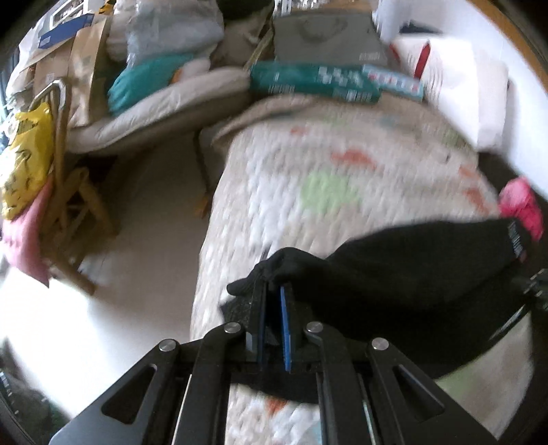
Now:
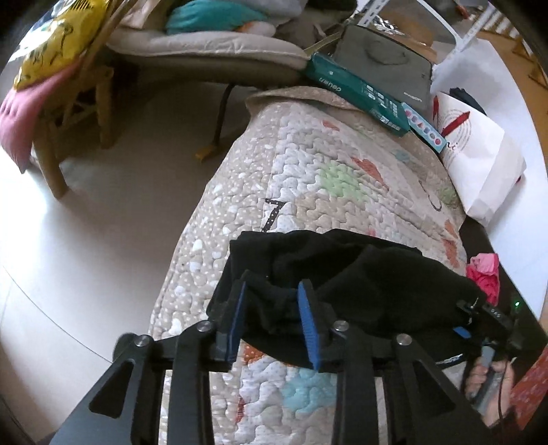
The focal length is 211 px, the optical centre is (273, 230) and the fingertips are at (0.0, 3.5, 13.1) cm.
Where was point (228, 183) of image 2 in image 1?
[216, 245]
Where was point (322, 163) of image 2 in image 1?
[300, 180]
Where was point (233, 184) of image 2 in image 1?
[219, 245]
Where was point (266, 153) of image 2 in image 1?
[240, 197]
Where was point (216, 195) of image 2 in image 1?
[209, 262]
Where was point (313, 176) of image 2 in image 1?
[293, 200]
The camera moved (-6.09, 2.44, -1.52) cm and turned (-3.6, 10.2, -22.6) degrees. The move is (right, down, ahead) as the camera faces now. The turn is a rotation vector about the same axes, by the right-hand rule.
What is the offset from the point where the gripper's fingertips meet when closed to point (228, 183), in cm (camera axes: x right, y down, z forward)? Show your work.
Same point in image 1: (216, 245)
Lens distortion: small
With the camera's turn undone = (216, 245) rotated by (3.6, -10.2, 22.6) degrees = (175, 200)
Disparity in x = 175 - 228 = -53 px
Pixels from centre = 175 - 273 = -98 px
Depth = (focal length · move right - pixels from centre · move ahead) / disparity = (211 · (-6.09) - (-98) · (-1.52)) / (-53) = (-1284.99 - 148.96) / (-53) = -1433.95 / (-53) = 27.1 cm
Right of the camera ≈ -5.8 cm
Down from the camera ≈ -6.3 cm
Offset = (right, down, depth) - fingertips = (-5.8, -6.3, 27.1) - (0.0, 3.5, 13.1) = (-5.8, -9.8, 14.0) cm
Between the fingers? no
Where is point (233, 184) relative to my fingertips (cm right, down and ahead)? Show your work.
Same point in image 1: (219, 245)
Lens distortion: small
With the camera's turn undone = (219, 245) rotated by (3.6, -10.2, 22.6) degrees = (178, 202)
Disparity in x = 178 - 233 = -55 px
Pixels from centre = 178 - 273 = -95 px
Depth = (focal length · move right - pixels from centre · move ahead) / disparity = (211 · (-6.09) - (-95) · (-1.52)) / (-55) = (-1284.99 - 144.4) / (-55) = -1429.39 / (-55) = 26.0 cm
Right of the camera ≈ -5.0 cm
Down from the camera ≈ -5.8 cm
Offset = (right, down, depth) - fingertips = (-5.0, -5.8, 26.0) - (0.0, 3.5, 13.1) = (-5.0, -9.3, 12.9) cm
Between the fingers? no
